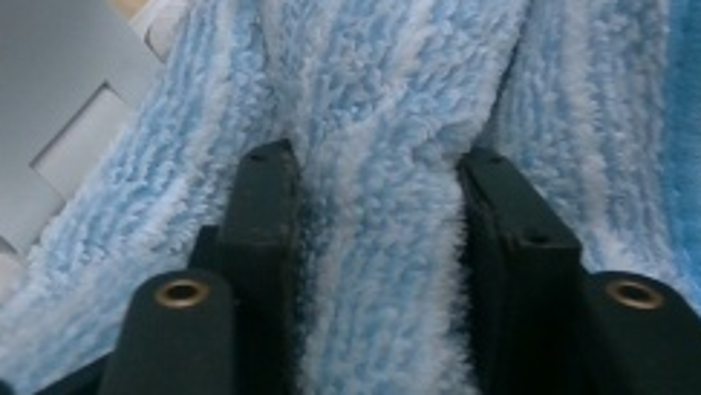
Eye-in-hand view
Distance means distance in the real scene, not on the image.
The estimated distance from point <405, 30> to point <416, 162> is 21 millimeters.
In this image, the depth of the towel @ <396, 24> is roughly 96 millimeters.
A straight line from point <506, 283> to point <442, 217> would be 16 millimeters long.
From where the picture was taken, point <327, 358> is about 80 millimeters away.
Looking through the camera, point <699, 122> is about 97 millimeters away.
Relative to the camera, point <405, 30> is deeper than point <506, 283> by 22 millimeters.
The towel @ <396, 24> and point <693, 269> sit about 57 millimeters from each other.
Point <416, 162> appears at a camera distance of 91 millimeters.
